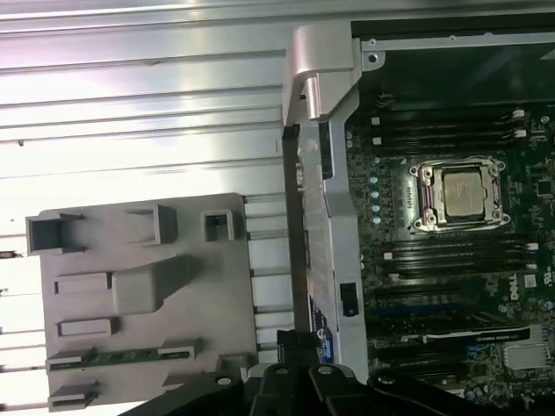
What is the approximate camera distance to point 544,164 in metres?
0.366

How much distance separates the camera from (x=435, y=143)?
1.191ft

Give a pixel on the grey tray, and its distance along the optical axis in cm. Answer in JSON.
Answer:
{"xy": [215, 288], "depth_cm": 36.3}

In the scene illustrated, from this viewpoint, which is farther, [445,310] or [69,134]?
[69,134]

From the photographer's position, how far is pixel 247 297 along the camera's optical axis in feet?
1.193

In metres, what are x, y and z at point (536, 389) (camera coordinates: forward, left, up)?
(0.353, -0.266, -0.187)

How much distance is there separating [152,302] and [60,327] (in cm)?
19.3

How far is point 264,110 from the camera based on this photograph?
380 millimetres

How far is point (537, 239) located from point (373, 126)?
20.9 centimetres

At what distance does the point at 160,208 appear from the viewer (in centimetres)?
33.3

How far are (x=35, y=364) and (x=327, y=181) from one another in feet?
1.211

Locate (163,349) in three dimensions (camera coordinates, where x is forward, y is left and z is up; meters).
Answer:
(0.335, 0.111, -0.139)

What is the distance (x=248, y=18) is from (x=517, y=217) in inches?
14.11

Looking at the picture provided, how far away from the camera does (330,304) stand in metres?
0.221

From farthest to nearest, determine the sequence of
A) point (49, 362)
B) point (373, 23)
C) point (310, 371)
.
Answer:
point (49, 362)
point (373, 23)
point (310, 371)

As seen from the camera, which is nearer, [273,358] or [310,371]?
[310,371]

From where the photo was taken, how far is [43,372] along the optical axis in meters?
0.359

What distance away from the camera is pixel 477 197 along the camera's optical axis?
1.165 ft
